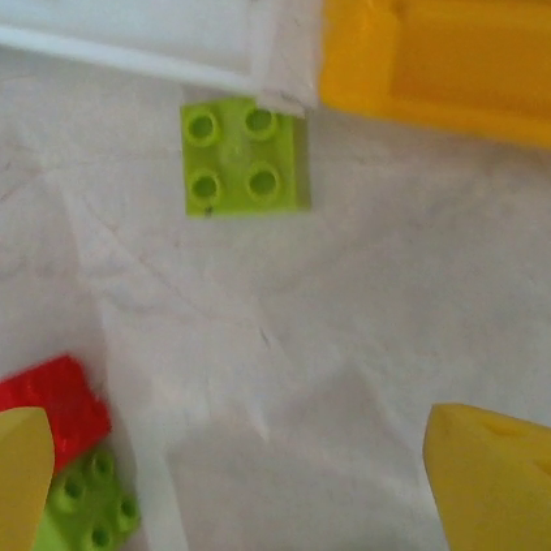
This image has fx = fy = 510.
Prompt: How far off is the green brick @ column 94, row 502 from the hand's fingertips? Report lengths in millimeters. No need to be exact. Don't use digits.
Response: Ninety-two millimetres.

